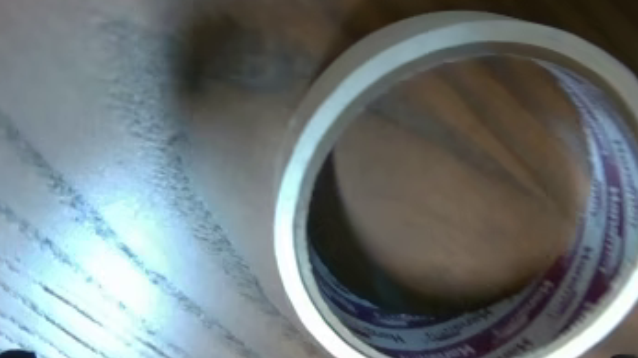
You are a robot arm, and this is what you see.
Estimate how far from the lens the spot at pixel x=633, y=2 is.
around 14.1 cm
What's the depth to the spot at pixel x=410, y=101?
around 14.5 cm
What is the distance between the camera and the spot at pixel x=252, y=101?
around 14.3 cm
